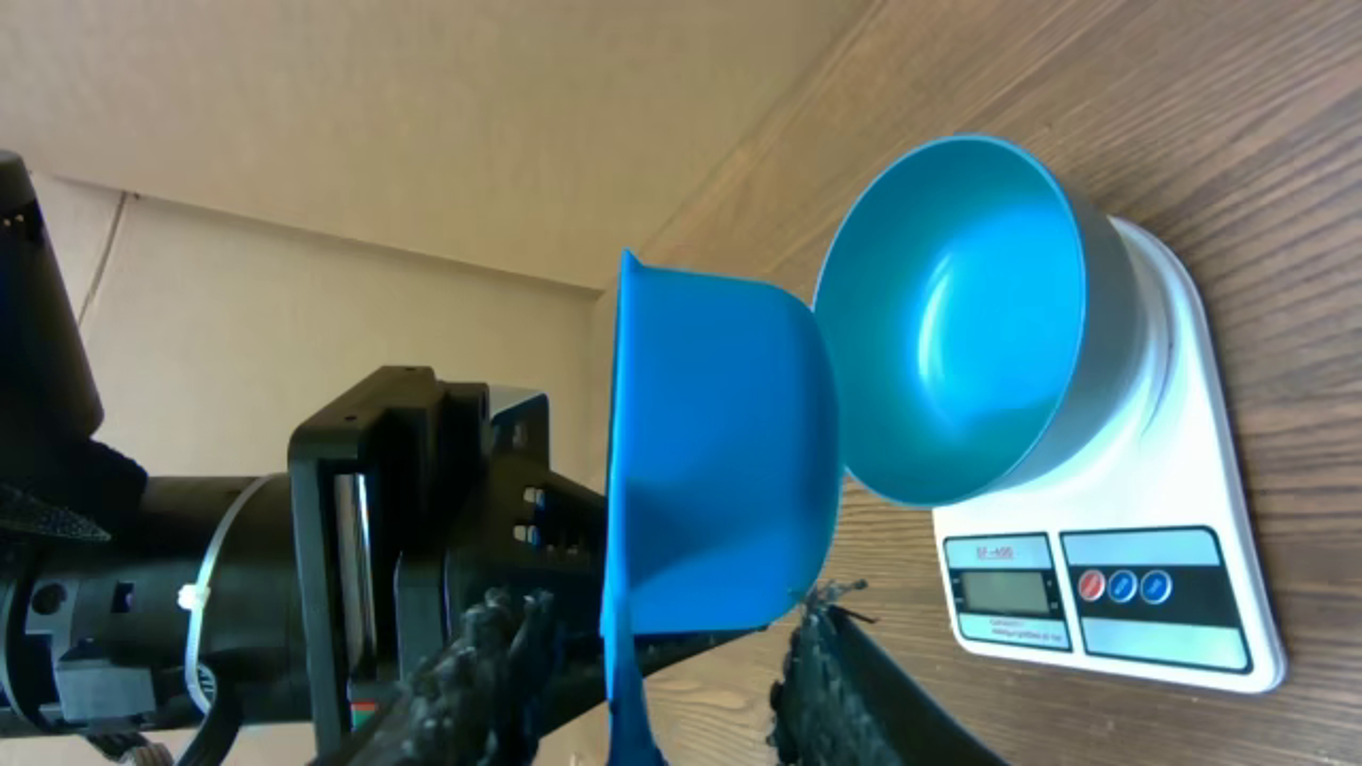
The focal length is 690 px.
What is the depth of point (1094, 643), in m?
0.311
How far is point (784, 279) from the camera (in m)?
0.612
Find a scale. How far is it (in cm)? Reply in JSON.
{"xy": [1099, 560], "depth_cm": 30.9}
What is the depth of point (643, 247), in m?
0.907
